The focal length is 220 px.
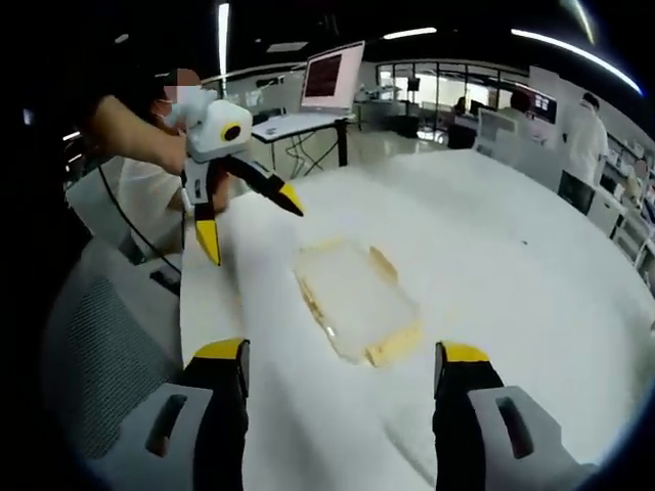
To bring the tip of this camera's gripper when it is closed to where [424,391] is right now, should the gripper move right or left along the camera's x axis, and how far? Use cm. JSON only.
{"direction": "right", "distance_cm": 7.5}

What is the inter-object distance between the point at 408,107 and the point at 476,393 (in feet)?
17.486

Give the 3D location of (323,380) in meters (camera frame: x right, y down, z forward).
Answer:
(-0.011, 0.128, 0.186)

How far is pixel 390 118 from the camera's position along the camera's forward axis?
4.097m

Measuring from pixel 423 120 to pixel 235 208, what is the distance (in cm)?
497.1

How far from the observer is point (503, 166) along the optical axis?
0.680m

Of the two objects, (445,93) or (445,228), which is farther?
(445,93)

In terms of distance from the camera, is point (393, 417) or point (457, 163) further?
point (457, 163)

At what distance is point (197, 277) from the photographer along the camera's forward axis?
30.0 cm

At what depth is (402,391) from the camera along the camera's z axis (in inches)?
6.65

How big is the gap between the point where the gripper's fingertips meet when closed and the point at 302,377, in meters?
0.104

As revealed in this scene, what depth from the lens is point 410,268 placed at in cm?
29.0

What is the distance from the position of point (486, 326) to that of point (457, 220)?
232mm

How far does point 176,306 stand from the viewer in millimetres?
263

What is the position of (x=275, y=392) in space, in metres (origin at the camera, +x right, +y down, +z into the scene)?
(-0.058, 0.141, 0.175)

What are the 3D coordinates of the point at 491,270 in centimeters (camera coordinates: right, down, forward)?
(24.1, 3.2, 27.0)

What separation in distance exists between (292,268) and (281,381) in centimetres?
15.9

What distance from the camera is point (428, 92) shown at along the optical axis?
12.015ft

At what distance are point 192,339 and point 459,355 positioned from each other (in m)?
0.283

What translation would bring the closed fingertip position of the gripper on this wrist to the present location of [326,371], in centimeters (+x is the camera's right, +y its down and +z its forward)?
(-1.9, 6.6, 6.4)

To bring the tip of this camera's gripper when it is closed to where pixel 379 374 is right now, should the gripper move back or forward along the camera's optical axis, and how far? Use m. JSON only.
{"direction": "forward", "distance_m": 0.057}

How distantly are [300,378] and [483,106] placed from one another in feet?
17.274

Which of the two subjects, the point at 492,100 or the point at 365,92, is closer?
the point at 492,100

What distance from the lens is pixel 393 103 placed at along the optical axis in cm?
400.4

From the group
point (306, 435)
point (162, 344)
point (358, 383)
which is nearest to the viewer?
point (306, 435)

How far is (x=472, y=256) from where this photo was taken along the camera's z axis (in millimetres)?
298

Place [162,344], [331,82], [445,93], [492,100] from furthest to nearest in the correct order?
1. [445,93]
2. [492,100]
3. [331,82]
4. [162,344]
